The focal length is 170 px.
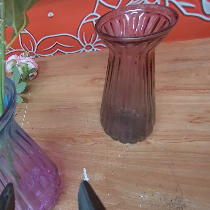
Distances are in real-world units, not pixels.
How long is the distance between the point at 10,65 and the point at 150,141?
46.0 cm

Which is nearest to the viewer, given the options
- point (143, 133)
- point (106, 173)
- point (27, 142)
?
point (27, 142)

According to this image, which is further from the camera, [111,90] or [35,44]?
[35,44]

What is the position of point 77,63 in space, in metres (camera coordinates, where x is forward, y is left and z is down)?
(0.569, 0.094, -0.134)

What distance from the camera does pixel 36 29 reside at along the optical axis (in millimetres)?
578

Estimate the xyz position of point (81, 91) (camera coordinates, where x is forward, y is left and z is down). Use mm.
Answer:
(477, 69, -37)

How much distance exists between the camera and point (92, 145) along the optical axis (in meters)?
0.366

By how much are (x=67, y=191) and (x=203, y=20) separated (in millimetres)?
587

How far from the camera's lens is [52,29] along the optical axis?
58.2 cm

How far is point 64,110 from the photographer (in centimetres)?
43.1

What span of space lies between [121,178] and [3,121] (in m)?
0.250

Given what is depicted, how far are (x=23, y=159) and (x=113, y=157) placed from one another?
19.6 centimetres

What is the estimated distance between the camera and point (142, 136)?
35.7 centimetres

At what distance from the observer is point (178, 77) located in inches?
19.50

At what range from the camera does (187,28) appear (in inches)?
23.97

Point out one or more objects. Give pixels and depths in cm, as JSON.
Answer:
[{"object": "brown vase", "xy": [128, 80], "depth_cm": 27.7}]

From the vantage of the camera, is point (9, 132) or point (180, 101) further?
point (180, 101)

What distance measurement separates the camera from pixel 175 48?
58.5 centimetres
